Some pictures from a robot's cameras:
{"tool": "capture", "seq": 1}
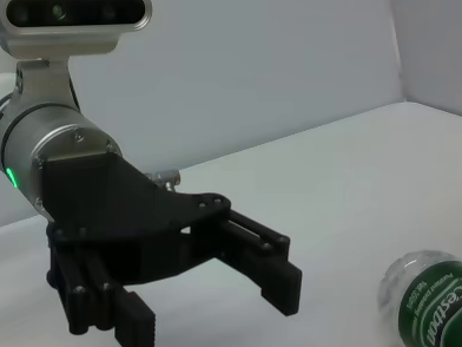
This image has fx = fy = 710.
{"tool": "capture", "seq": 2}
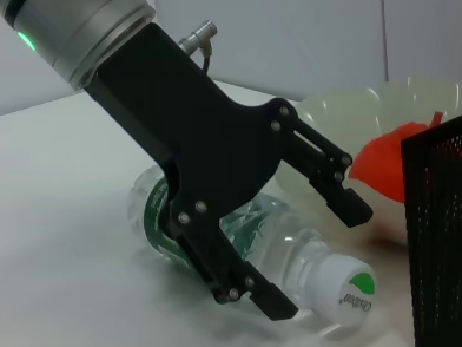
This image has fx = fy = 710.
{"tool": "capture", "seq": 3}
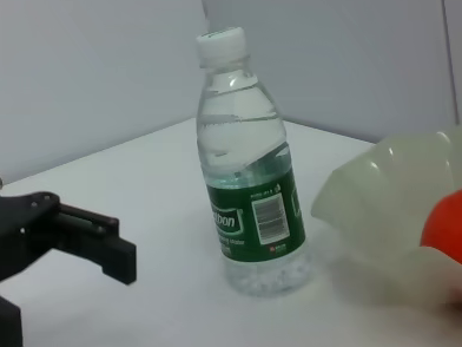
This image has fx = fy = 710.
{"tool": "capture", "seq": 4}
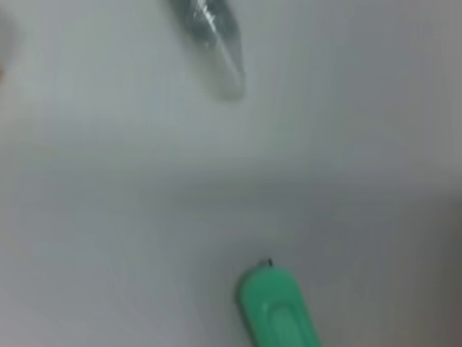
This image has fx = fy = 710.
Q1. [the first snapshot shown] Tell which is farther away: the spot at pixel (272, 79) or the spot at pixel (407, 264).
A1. The spot at pixel (272, 79)

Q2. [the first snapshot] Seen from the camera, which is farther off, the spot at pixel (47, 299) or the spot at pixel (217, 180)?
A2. The spot at pixel (217, 180)

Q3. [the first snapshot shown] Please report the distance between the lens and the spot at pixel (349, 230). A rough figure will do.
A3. 0.62m

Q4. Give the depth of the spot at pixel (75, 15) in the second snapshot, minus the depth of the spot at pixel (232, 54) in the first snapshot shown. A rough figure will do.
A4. -0.54m

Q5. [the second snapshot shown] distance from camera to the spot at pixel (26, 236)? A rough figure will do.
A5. 0.53m

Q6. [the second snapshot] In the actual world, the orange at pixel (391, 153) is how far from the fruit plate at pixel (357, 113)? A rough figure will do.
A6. 0.13m

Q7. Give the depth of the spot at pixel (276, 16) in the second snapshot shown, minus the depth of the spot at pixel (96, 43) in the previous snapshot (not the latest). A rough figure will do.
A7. -0.12m

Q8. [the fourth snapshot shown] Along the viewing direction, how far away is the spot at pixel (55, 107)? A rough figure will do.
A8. 0.18m

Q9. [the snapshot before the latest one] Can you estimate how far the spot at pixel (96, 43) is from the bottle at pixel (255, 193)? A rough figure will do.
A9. 0.48m

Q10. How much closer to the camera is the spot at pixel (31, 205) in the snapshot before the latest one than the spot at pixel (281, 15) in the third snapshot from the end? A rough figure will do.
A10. 0.38m

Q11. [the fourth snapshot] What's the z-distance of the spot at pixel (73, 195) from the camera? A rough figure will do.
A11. 0.18m

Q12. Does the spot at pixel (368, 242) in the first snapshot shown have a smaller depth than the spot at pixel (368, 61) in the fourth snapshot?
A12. No

